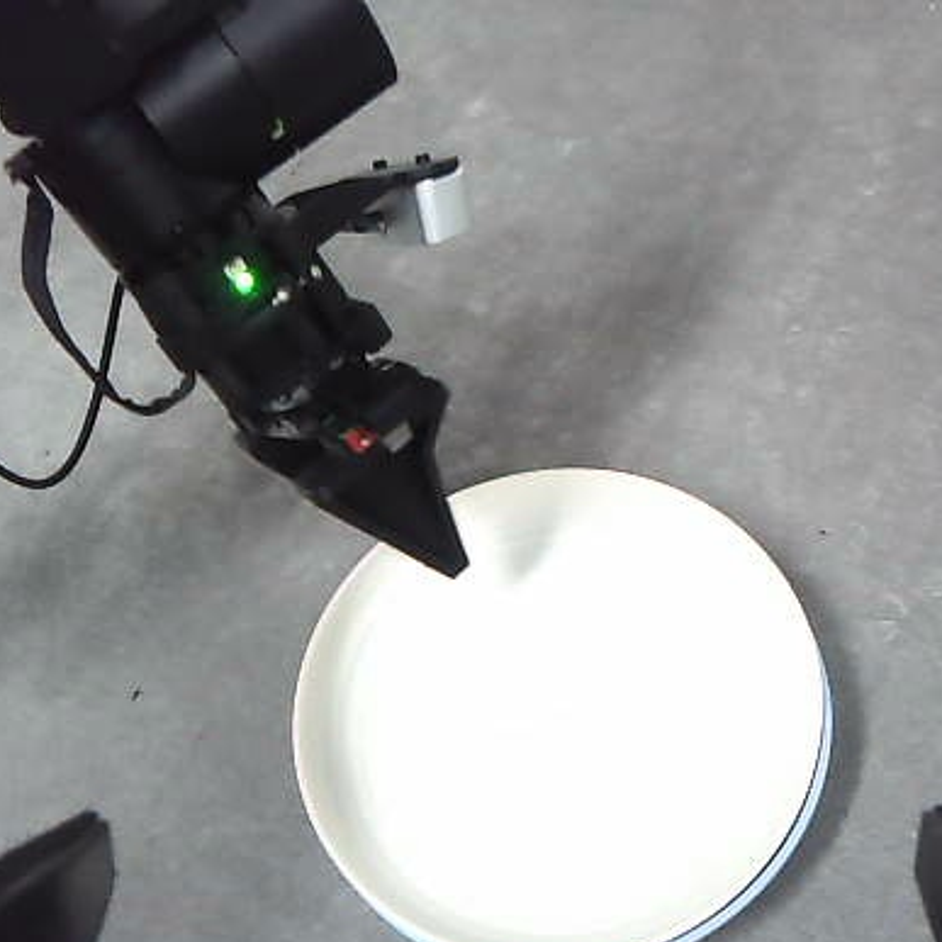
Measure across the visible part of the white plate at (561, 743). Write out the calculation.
Actual size ≈ 20.0 cm
Edges: (343, 870), (784, 580)
Apparent size = √((784 − 343)² + (870 − 580)²) = 528 px
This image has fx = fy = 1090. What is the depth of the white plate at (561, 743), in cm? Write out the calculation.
Distance = focal length × actual size / apparent size = 1090 × 20.0 / 528 = 41.3 cm
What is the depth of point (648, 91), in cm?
66.5
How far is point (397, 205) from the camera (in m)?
0.38
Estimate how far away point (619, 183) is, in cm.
62.4
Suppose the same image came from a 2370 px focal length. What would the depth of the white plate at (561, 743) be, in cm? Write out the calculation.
Distance = focal length × actual size / apparent size = 2370 × 20.0 / 528 = 89.8 cm
